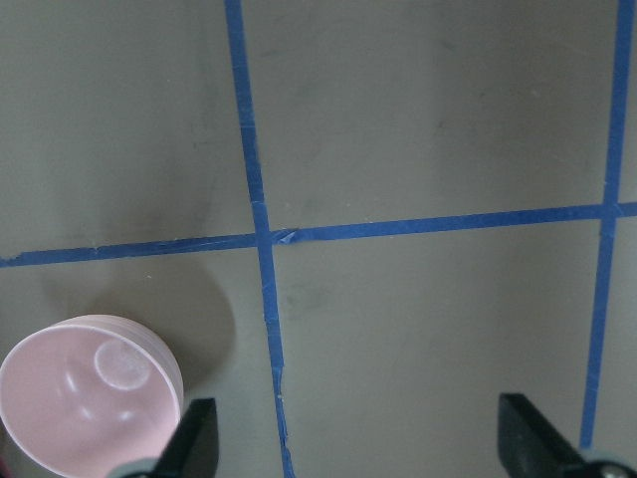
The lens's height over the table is 303mm.
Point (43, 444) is 43mm above the table.
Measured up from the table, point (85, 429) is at 15mm.
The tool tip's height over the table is 164mm.
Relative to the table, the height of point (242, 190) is 0mm.
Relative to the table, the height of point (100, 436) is 16mm.
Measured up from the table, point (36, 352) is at 35mm.
